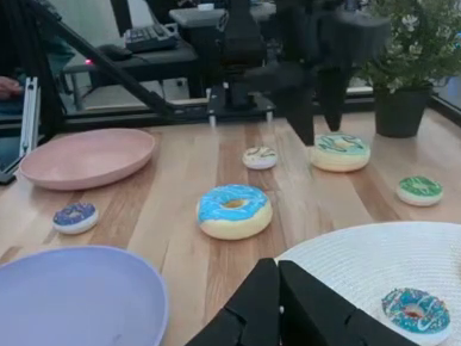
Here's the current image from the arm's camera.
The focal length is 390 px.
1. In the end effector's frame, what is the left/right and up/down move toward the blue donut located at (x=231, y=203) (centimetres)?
2.1 cm left, then 8.7 cm down.
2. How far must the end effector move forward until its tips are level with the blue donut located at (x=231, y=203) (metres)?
0.307 m.
